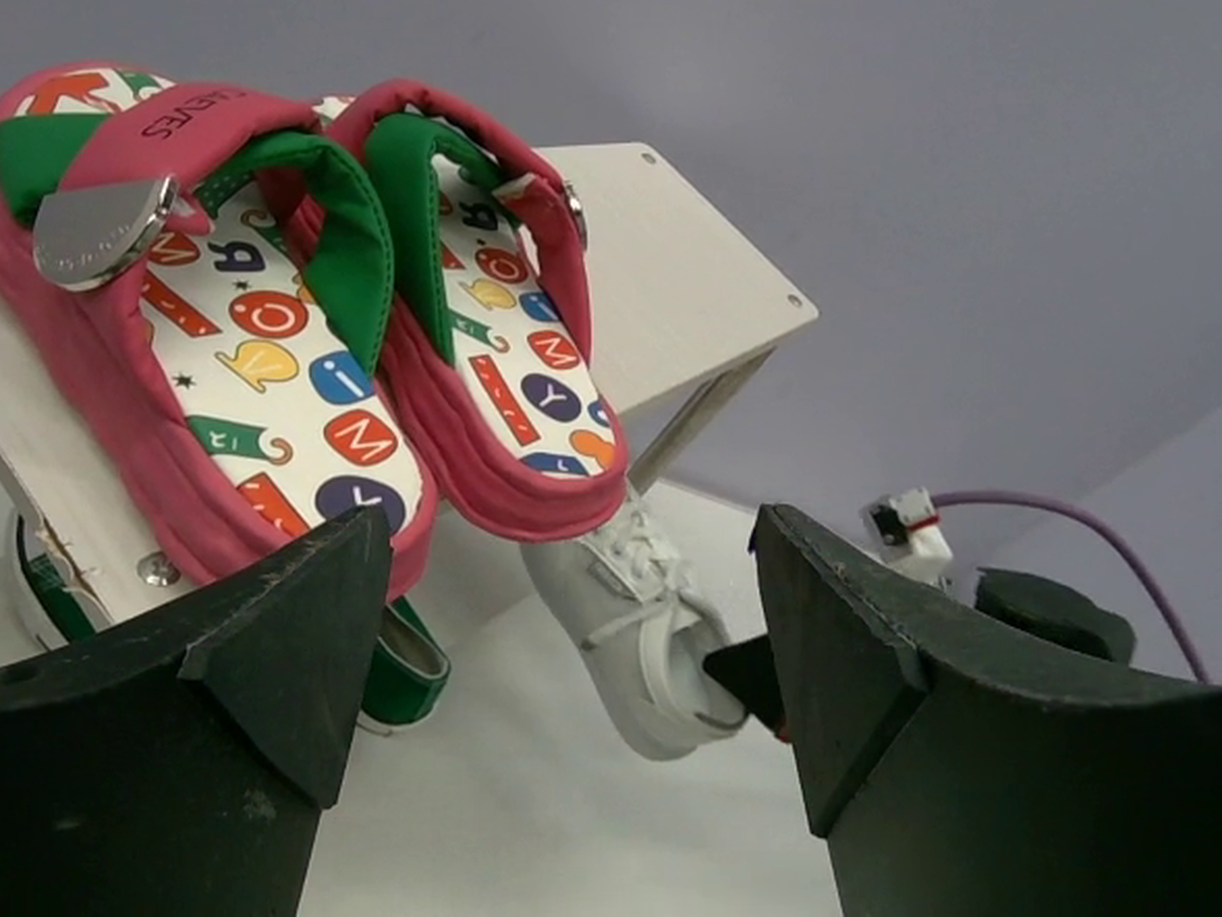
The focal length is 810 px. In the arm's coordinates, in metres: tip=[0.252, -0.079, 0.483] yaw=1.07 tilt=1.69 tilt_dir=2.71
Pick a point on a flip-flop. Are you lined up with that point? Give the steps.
Flip-flop: at (216, 366)
Spot straight below the gripper: (417, 717)
Error right in the picture: about -0.079 m
Error up in the picture: about 0.096 m
Picture right, in the arm's axes = (cos(yaw), sin(yaw)) = (cos(1.07), sin(1.07)) = (0.480, 0.877)
Picture up, in the arm's axes = (-sin(yaw), cos(yaw)) = (-0.877, 0.480)
Move = error right * picture right + error up * picture up = -0.079 * (0.480, 0.877) + 0.096 * (-0.877, 0.480) = (-0.122, -0.023) m
Target = tip + move = (0.252, -0.079) + (-0.122, -0.023) = (0.130, -0.102) m
Length of the move = sqrt((-0.122)^2 + (-0.023)^2) = 0.124 m
Lined up (within 0.02 m)? 0.124 >= 0.02, so no
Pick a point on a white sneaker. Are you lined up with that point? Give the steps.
White sneaker: at (619, 586)
Spot straight below the gripper: (417, 717)
Error right in the picture: about 0.162 m
Error up in the picture: about 0.211 m
Picture right, in the arm's axes = (cos(yaw), sin(yaw)) = (cos(1.07), sin(1.07)) = (0.480, 0.877)
Picture up, in the arm's axes = (-sin(yaw), cos(yaw)) = (-0.877, 0.480)
Move = error right * picture right + error up * picture up = 0.162 * (0.480, 0.877) + 0.211 * (-0.877, 0.480) = (-0.107, 0.243) m
Target = tip + move = (0.252, -0.079) + (-0.107, 0.243) = (0.145, 0.164) m
Length of the move = sqrt((-0.107)^2 + 0.243^2) = 0.266 m
Lined up (within 0.02 m)? 0.266 >= 0.02, so no
